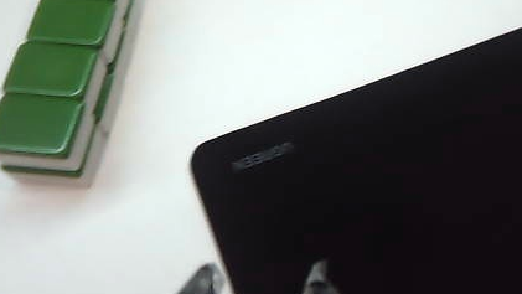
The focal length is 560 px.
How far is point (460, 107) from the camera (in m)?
0.349
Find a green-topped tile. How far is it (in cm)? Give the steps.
Location: (35, 125)
Edges: (31, 155), (36, 95)
Size in the image = √((36 − 31)² + (155 − 95)²) = 60 px
Real size ≈ 3.2 cm
Distance = focal length × real size ÷ size in the image = 560 × 3.2 ÷ 60 = 29.9 cm
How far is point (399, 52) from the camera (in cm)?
37.4
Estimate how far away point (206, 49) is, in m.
0.370
